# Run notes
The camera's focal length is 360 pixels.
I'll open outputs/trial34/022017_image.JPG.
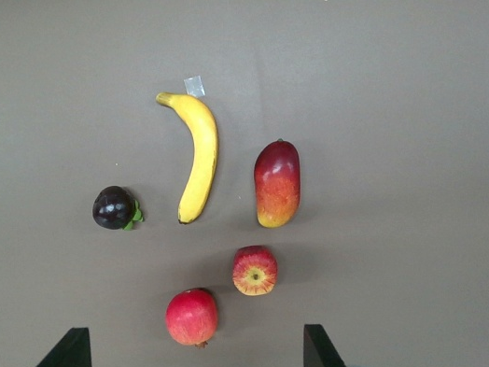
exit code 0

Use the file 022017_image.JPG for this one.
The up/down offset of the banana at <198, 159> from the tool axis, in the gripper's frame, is 9cm up.
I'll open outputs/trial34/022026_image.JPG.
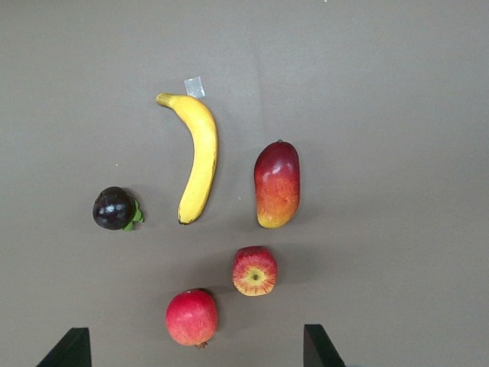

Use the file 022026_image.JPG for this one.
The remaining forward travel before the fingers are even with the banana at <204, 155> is 35cm.
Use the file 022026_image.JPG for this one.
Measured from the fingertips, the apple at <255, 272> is 34cm away.
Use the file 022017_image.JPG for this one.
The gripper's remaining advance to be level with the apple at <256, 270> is 33cm.
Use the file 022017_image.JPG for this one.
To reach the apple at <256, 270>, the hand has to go right.
